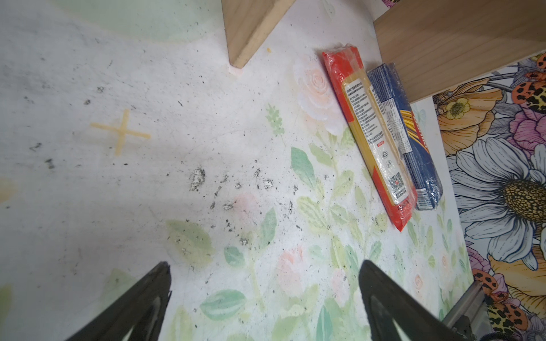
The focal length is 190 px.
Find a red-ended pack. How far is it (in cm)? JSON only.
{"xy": [355, 93], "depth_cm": 27.8}
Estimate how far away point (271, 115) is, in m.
0.21
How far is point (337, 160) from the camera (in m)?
0.27
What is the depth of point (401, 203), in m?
0.30
